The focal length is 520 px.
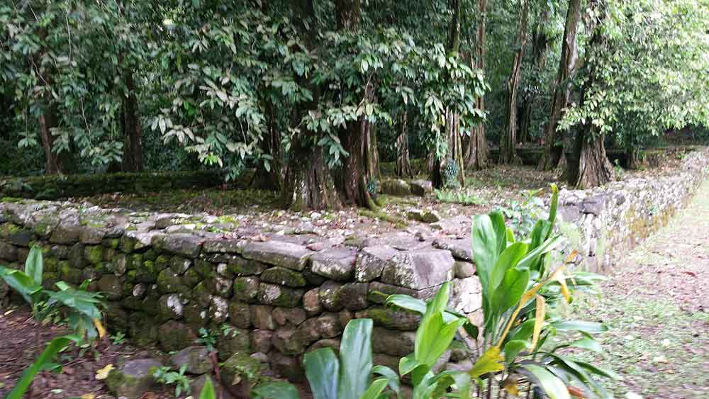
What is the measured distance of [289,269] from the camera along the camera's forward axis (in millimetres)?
3197

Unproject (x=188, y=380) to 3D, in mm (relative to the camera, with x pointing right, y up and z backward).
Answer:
(-1040, -1131, -3273)

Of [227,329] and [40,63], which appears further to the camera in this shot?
[40,63]

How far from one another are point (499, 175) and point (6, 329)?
34.8 ft

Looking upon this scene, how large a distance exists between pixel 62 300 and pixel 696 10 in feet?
30.9

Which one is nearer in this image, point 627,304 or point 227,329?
point 227,329

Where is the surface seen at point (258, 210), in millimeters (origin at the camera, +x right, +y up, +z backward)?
(-1283, -142, -6984)

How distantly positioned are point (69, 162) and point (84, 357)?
28.2 ft

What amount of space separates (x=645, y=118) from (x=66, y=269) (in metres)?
9.08

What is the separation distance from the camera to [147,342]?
12.7 ft

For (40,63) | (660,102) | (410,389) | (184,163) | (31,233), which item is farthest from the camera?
(184,163)

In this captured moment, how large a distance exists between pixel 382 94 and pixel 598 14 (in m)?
4.69

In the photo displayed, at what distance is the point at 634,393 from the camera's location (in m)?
2.91

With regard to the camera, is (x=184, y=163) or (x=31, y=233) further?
(x=184, y=163)

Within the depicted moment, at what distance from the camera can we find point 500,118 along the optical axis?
19812 millimetres

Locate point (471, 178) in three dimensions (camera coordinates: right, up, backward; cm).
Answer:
(254, 46, -1139)

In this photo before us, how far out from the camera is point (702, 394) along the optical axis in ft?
9.42

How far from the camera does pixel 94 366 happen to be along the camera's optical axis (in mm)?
3449

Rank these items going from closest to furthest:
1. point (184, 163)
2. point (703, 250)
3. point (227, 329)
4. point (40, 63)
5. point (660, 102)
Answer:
point (227, 329)
point (40, 63)
point (703, 250)
point (660, 102)
point (184, 163)

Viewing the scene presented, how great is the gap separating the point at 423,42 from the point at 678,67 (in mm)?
4492

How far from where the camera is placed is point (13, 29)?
471cm

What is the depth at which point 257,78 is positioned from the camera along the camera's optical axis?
5.48m

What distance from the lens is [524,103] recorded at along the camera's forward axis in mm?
17922
